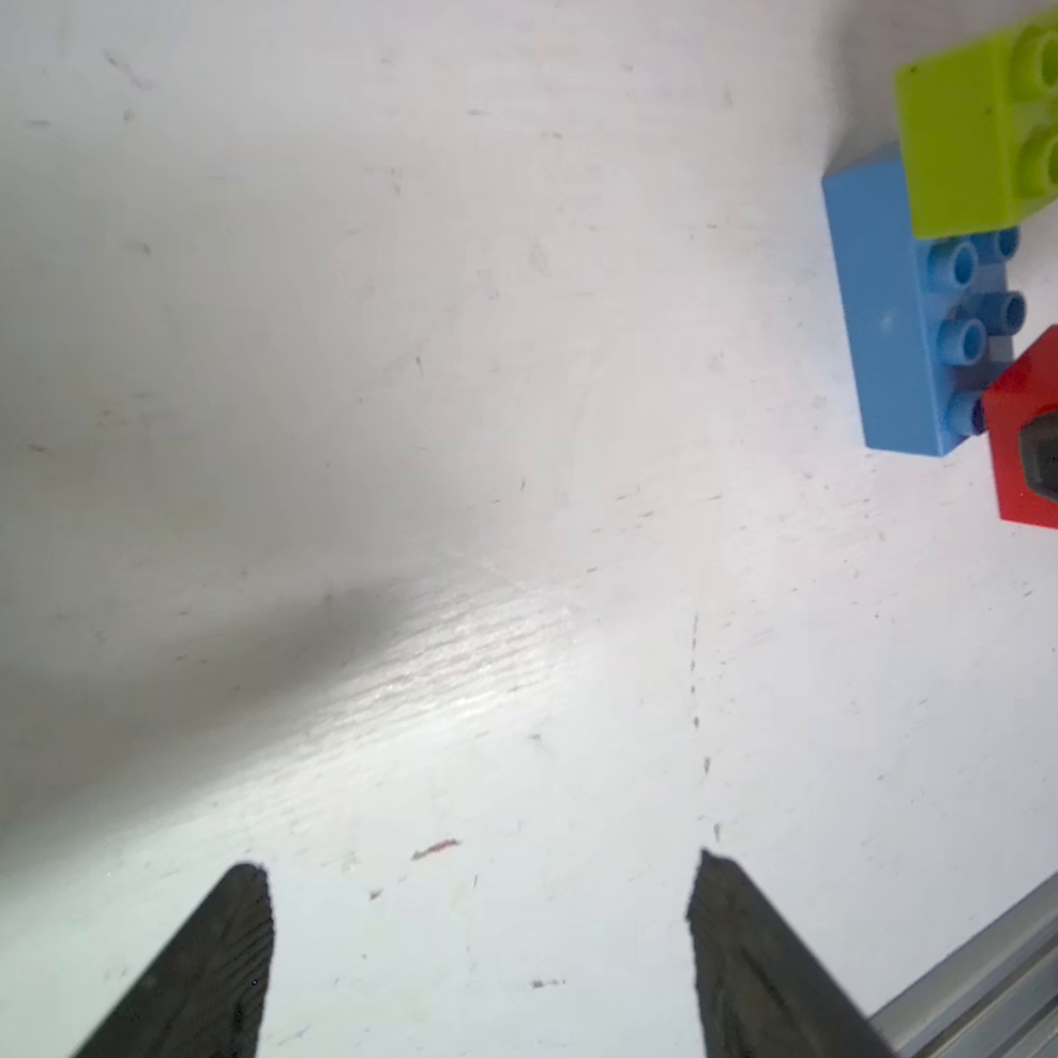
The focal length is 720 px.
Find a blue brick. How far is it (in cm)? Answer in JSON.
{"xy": [932, 310], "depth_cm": 15.4}
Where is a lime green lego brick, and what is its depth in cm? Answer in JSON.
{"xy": [1010, 132], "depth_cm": 13.0}
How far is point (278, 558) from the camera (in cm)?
11.8
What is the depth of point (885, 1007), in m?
0.224
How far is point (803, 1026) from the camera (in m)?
0.066
